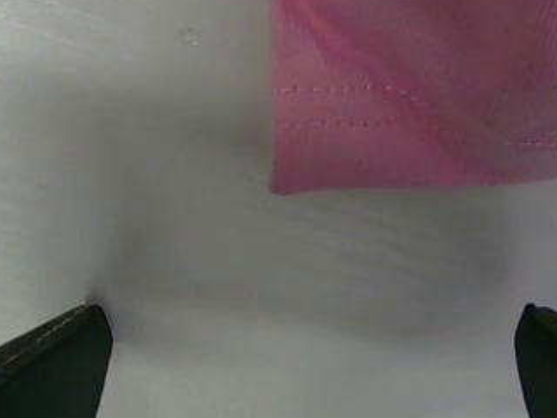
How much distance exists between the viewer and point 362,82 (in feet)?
0.38

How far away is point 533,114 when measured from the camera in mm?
103

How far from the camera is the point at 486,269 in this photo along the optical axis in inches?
5.93

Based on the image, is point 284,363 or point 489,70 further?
point 284,363

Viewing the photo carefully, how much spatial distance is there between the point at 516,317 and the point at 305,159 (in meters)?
0.07

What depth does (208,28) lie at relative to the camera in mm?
118

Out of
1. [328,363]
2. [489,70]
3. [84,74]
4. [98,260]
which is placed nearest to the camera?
[489,70]

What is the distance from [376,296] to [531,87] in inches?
2.68

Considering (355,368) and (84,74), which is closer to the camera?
(84,74)

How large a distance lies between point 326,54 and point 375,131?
16mm

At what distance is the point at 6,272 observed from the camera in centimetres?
14.4

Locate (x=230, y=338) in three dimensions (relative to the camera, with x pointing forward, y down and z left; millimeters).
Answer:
(158, 30, 11)

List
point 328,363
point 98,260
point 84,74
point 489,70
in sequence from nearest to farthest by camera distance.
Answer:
point 489,70, point 84,74, point 98,260, point 328,363

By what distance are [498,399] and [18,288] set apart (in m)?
0.12

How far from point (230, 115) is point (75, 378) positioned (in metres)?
0.06

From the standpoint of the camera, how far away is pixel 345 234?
5.64 inches

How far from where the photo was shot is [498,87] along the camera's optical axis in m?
0.10

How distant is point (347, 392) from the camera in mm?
170

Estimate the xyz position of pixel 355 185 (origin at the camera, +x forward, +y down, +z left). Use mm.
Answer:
(122, -4, -14)

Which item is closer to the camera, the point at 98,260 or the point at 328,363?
the point at 98,260

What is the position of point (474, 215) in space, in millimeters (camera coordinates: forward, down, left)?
(142, 1, -41)

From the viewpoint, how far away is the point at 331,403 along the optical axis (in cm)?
17.2
